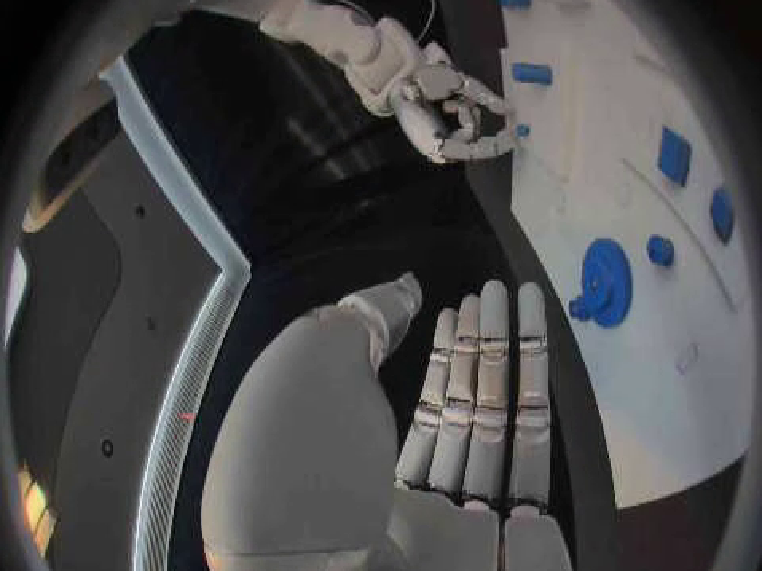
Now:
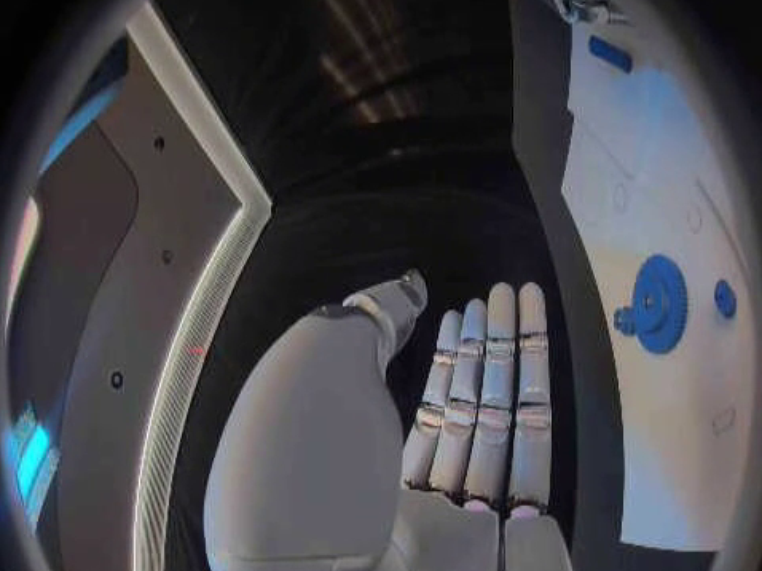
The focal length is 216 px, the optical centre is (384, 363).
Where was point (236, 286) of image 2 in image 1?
[221, 349]
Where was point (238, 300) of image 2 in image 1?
[223, 363]
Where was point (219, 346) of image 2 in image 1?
[207, 411]
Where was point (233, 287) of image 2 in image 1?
[218, 351]
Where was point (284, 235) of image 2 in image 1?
[264, 295]
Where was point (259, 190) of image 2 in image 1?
[237, 253]
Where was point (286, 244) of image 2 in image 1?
[267, 304]
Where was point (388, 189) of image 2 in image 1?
[359, 239]
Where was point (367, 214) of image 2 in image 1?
[342, 266]
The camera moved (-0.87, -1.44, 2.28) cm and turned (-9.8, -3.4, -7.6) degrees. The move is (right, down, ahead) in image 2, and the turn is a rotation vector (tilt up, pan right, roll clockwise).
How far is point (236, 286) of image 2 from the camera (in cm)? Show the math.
In image 1: (221, 349)
Lens distortion: too large to triangulate
Depth by eye ≈ 139.7 cm
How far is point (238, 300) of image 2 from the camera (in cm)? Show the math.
In image 1: (223, 363)
Lens distortion: too large to triangulate
Depth by eye ≈ 132.9 cm
